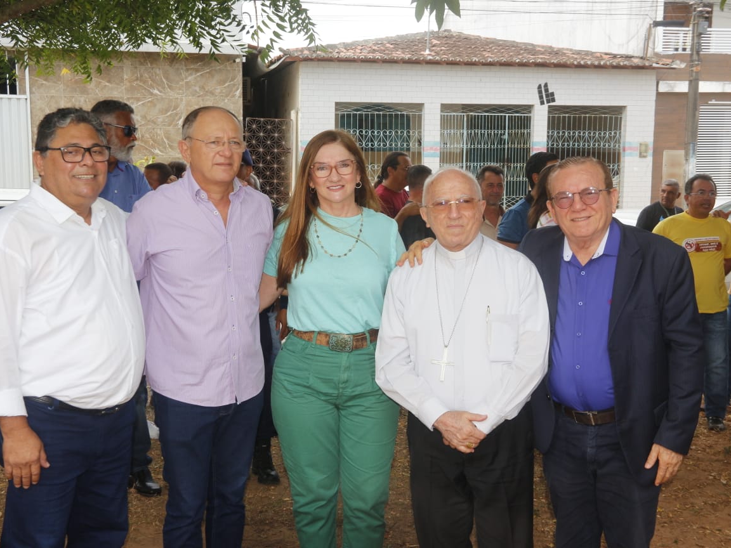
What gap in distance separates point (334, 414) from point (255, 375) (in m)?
0.40

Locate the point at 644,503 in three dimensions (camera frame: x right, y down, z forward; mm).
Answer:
(1129, 932, 2944)

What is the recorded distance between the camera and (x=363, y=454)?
323 centimetres

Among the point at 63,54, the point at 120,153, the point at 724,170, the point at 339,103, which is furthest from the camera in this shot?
the point at 724,170

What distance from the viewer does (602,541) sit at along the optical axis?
4281mm

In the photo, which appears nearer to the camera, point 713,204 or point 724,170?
point 713,204

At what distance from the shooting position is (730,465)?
18.2 ft

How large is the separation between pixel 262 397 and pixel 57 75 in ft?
41.5

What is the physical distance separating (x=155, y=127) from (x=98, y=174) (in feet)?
40.6

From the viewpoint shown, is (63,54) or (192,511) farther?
(63,54)

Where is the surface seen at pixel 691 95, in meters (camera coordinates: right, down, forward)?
(7.76, -4.26, 17.35)

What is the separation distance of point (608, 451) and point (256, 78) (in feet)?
65.8

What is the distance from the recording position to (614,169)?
19636 mm

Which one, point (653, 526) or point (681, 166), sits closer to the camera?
point (653, 526)

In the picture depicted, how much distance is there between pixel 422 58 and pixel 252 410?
15988mm

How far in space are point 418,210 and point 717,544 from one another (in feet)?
9.96

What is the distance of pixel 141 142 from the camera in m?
14.4

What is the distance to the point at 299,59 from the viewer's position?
1726cm

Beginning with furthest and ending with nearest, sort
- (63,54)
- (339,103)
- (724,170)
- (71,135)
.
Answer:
(724,170) > (339,103) > (63,54) > (71,135)

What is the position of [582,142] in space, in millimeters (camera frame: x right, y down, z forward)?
(5860, -3553, 19568)

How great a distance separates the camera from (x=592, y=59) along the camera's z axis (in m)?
19.1

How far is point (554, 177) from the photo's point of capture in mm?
3057

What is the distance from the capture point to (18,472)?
102 inches
